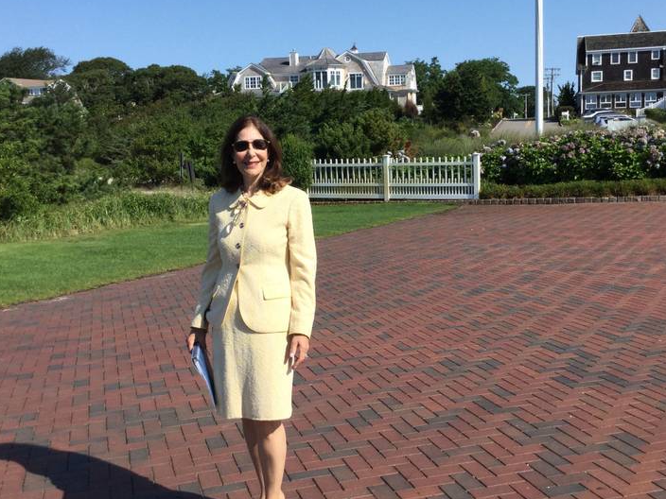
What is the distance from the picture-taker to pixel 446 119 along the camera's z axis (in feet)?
244

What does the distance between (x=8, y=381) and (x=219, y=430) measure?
2209 millimetres

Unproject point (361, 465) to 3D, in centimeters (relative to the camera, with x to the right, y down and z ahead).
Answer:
(15, 112, 416)

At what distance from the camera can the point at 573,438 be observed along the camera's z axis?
437 cm

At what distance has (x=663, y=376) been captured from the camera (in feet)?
17.7

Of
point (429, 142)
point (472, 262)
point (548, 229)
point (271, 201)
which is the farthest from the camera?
point (429, 142)

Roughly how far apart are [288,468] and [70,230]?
44.5 ft

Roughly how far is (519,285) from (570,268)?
131 centimetres

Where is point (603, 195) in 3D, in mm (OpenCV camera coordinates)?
(6595, -1329, 19448)

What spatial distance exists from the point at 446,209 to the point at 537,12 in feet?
32.0

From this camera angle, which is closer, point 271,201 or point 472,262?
point 271,201

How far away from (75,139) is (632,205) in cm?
2073

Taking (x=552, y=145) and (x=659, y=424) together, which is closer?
(x=659, y=424)

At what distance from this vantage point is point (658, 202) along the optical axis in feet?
61.0

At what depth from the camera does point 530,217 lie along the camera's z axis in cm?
1670

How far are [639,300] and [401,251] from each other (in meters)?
4.96

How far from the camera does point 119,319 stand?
8.27 metres

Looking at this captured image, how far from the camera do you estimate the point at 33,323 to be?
27.2ft

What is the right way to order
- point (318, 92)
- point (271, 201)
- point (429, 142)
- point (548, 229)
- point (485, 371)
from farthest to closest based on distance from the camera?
point (318, 92)
point (429, 142)
point (548, 229)
point (485, 371)
point (271, 201)

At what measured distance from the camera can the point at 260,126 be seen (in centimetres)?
333

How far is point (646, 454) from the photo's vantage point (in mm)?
4104

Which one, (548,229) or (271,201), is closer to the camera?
(271,201)

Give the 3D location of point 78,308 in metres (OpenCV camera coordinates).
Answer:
(-2.83, 0.66, 9.03)
